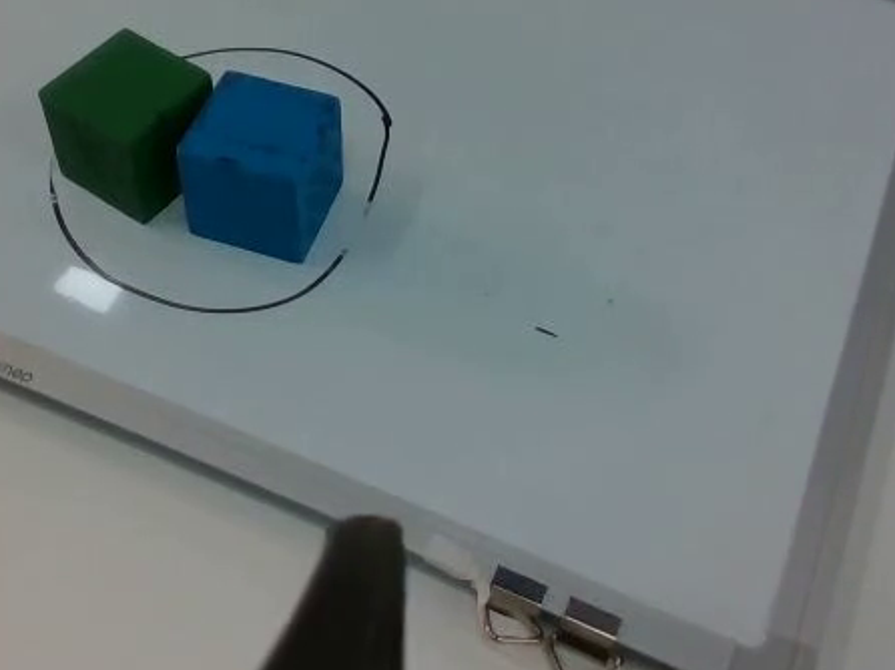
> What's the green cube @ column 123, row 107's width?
5.7 cm
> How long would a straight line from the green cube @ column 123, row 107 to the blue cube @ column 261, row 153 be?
6.3 cm
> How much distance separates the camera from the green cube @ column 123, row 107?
48.0 cm
